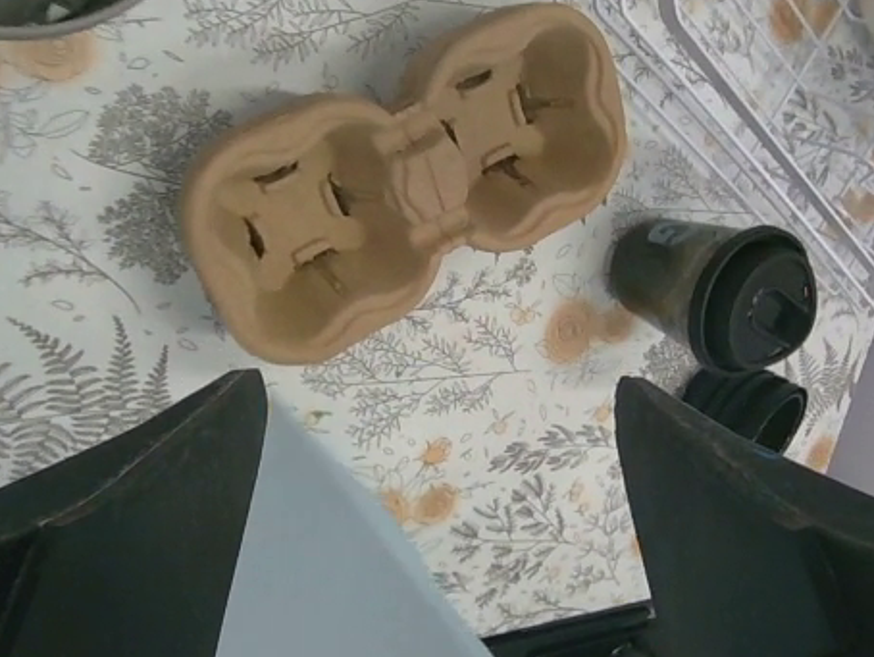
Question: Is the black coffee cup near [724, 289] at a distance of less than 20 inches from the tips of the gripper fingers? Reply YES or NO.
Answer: YES

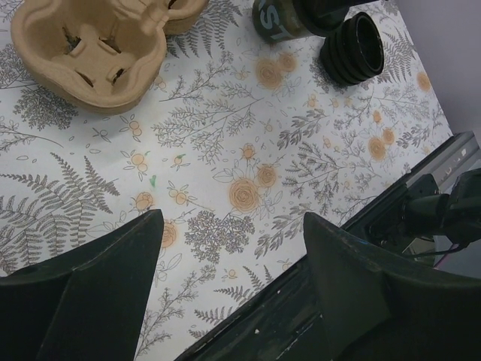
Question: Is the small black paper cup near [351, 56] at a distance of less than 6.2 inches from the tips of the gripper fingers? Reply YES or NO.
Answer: NO

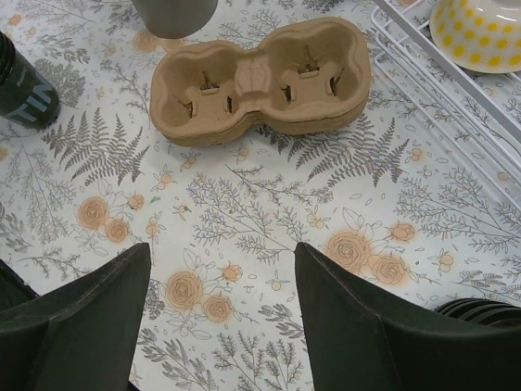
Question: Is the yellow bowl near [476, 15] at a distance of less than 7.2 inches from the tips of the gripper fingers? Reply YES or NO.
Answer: NO

